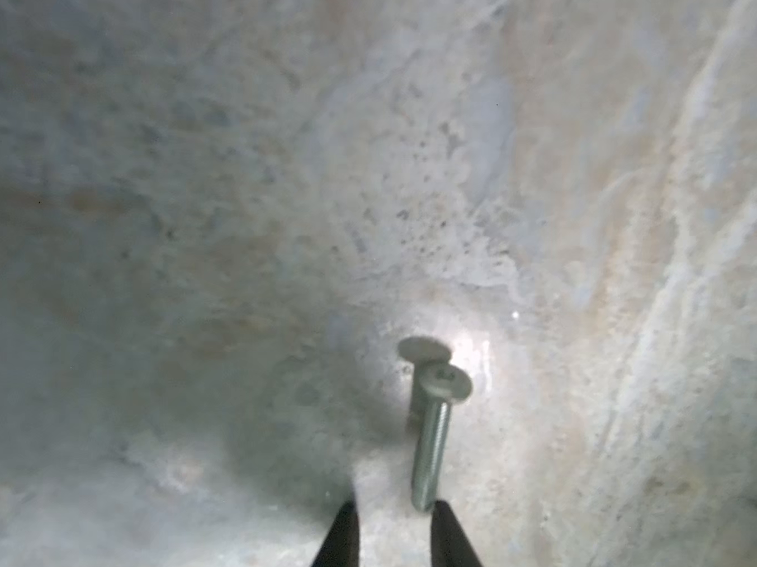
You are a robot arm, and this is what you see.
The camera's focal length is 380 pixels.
Question: Can you tell how far the thin silver screw at x=443, y=383 is from the camera? A rough figure will do.
Answer: 82 millimeters

Question: by how far is the thin silver screw at x=443, y=383 above or below the gripper axis in the wrist cam image
A rough figure will do.
Answer: up: 35 millimeters

Question: If I wanted my jaws lined up with the thin silver screw at x=443, y=383, how far would I slide sideways? A rough figure will do.
Answer: right: 10 millimeters

